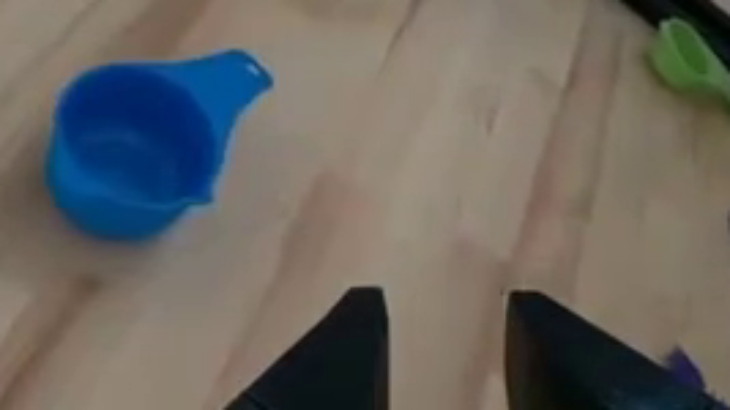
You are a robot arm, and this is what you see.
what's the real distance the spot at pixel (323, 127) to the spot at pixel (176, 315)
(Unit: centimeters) 16.5 centimeters.
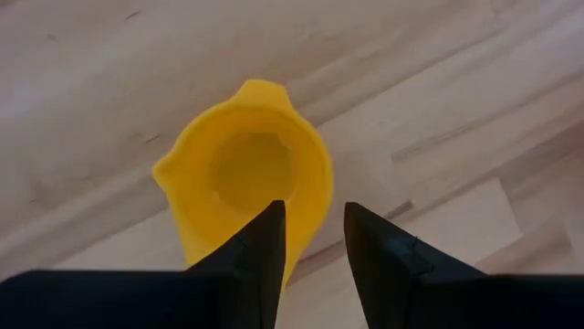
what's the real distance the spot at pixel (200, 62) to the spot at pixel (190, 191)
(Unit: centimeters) 6.3 centimeters.
